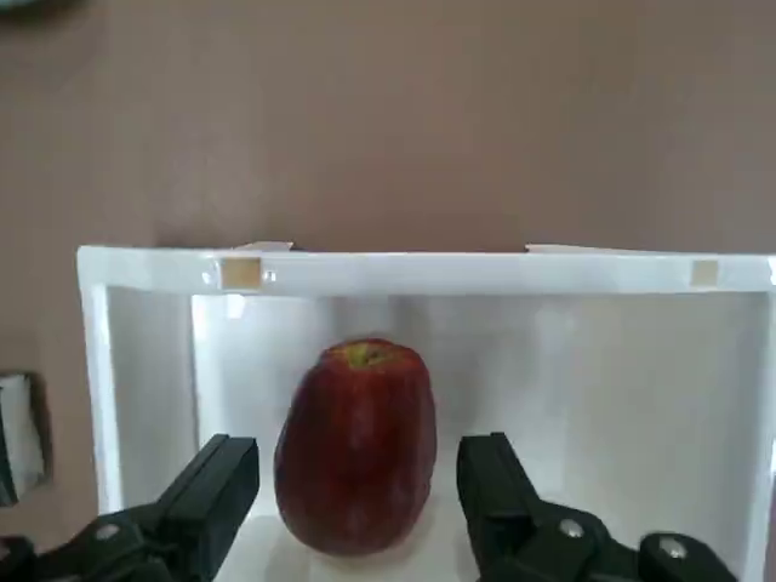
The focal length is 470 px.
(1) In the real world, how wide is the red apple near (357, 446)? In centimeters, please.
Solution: The red apple near (357, 446): about 6.6 cm.
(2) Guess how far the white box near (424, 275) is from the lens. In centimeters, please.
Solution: 12.5 cm.
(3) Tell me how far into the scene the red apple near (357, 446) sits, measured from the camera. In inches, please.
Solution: Looks like 6.8 in.
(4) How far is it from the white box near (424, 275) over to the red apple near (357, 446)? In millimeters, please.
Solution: Roughly 81 mm.
